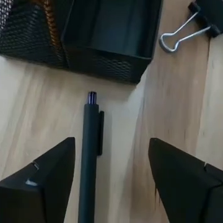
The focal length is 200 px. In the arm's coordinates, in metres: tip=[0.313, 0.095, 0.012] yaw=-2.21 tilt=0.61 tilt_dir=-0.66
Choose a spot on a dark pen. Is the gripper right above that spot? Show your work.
Dark pen: at (88, 142)
Going straight down, the gripper lands at: (113, 151)
Offset right in the image ~ -0.016 m
Offset up in the image ~ 0.004 m
Image right, in the arm's axes = (cos(yaw), sin(yaw)) = (cos(-2.21), sin(-2.21)) = (-0.597, -0.803)
Image up, in the arm's axes = (-sin(yaw), cos(yaw)) = (0.803, -0.597)
Move = offset right * image right + offset up * image up = -0.016 * (-0.597, -0.803) + 0.004 * (0.803, -0.597) = (0.013, 0.010) m
New position = tip + move = (0.313, 0.095) + (0.013, 0.010) = (0.326, 0.105) m
Length of the move = sqrt(0.013**2 + 0.010**2) = 0.016 m
Lined up (within 0.02 m)? 0.016 < 0.02, so yes
